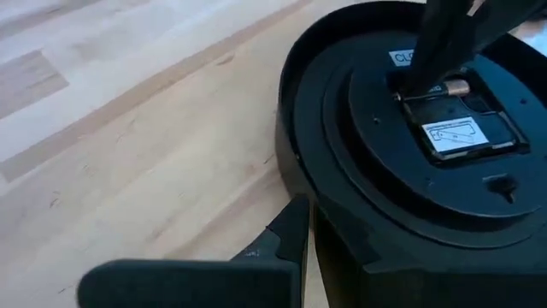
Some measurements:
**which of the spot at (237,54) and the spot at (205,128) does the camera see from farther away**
The spot at (237,54).

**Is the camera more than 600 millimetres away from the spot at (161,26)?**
Nope.

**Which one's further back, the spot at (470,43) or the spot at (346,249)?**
The spot at (470,43).

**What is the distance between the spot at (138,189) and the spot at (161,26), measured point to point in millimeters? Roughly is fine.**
Approximately 140 millimetres.

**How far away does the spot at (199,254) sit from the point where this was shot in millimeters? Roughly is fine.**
Approximately 148 millimetres.

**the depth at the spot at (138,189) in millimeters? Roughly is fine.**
Approximately 160 millimetres.

